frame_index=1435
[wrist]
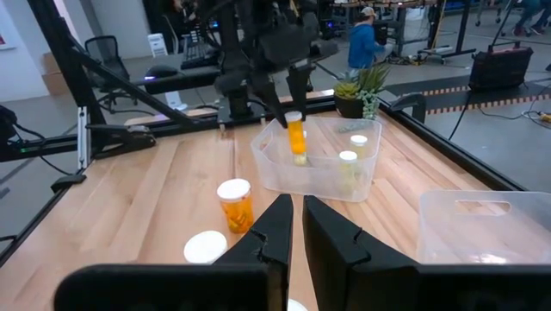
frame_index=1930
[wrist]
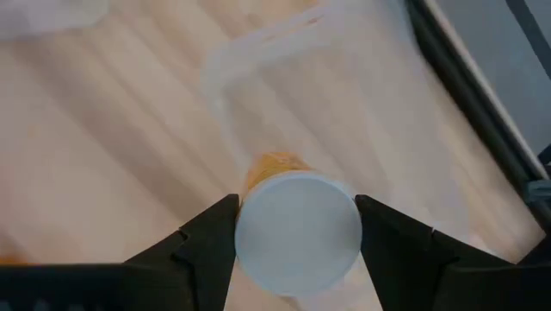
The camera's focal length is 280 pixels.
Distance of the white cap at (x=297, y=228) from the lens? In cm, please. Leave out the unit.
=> 9.4
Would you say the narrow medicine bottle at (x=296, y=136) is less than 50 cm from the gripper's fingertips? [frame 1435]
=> yep
